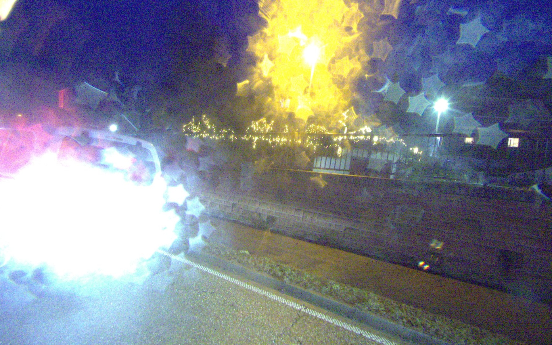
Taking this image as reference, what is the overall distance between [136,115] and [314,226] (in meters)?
4.73

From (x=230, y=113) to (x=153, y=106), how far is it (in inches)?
946

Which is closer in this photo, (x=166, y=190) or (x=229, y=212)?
(x=166, y=190)

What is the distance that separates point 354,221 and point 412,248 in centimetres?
131

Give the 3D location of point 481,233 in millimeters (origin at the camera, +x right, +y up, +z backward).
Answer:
(3847, -963, -5343)

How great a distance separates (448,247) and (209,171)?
22.4ft

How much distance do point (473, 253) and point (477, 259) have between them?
0.12 m

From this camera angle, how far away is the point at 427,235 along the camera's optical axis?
5.81 m

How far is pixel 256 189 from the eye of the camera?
8201mm

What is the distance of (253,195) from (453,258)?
507 centimetres

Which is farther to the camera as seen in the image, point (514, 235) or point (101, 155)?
point (514, 235)

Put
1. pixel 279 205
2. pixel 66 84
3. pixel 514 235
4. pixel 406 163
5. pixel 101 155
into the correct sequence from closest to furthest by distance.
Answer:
pixel 66 84
pixel 101 155
pixel 514 235
pixel 279 205
pixel 406 163

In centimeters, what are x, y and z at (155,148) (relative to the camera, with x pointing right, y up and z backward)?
(-190, 47, -442)

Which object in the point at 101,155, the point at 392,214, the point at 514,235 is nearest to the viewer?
the point at 101,155

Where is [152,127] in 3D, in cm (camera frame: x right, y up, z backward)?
(-1246, 505, -2830)

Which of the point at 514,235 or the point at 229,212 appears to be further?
the point at 229,212

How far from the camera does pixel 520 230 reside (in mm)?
5059

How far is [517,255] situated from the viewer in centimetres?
503

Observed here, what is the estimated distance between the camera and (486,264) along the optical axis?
207 inches

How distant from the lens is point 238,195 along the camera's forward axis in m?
8.54

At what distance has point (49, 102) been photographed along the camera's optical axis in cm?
335

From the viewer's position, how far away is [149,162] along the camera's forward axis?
435 centimetres

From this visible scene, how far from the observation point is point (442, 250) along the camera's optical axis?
5659 millimetres
